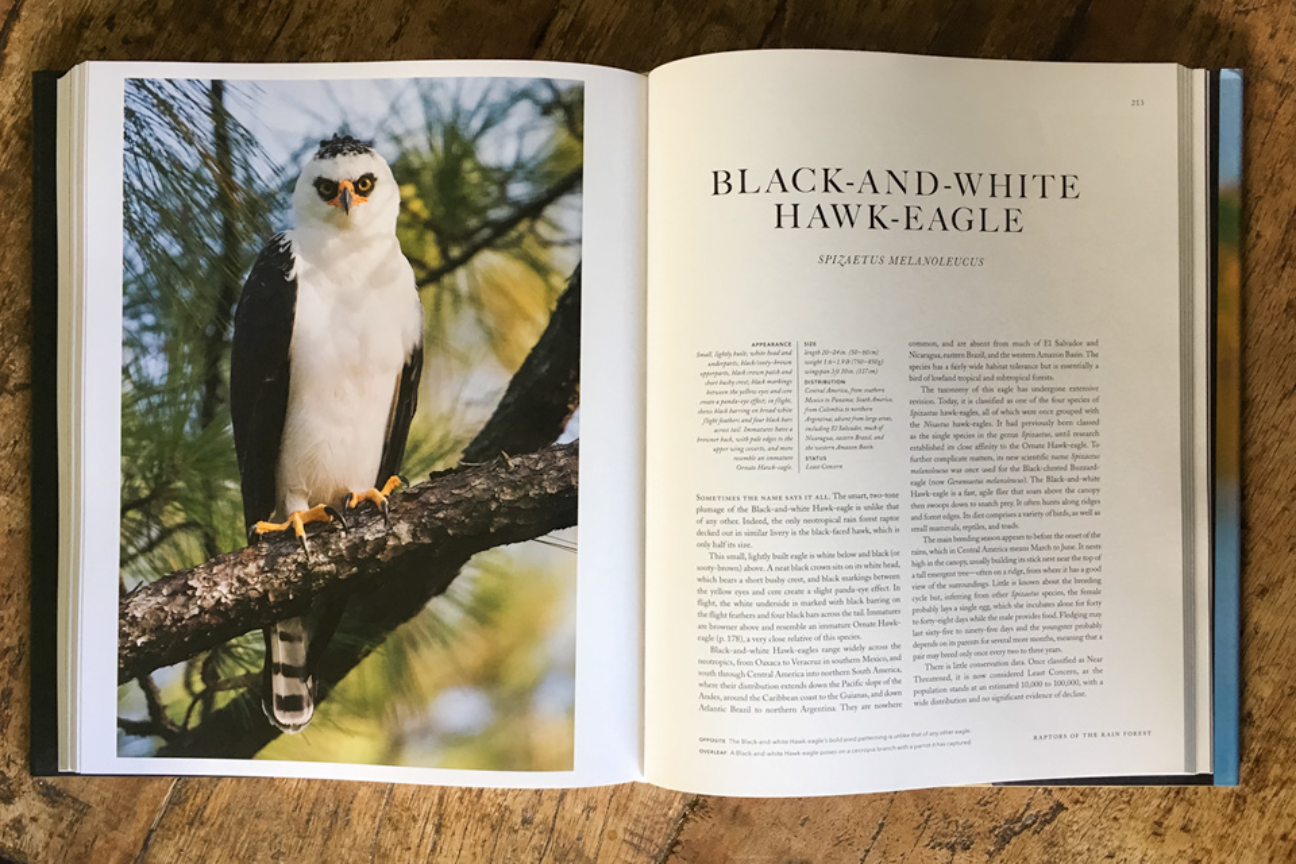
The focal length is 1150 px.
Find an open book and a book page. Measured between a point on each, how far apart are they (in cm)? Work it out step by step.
Open book: at (713, 375), depth ≈ 47.2 cm
Book page: at (910, 424), depth ≈ 48.0 cm
Gap in the image plane ≈ 8.5 cm
Depth gap = 48.0 - 47.2 = 0.8 cm
Total distance = √(gap in the image plane² + depth gap²) = √(8.5² + 0.8²) = 8.5 cm
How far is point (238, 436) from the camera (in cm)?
48.8
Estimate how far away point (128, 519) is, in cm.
48.9
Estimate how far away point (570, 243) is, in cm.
48.1
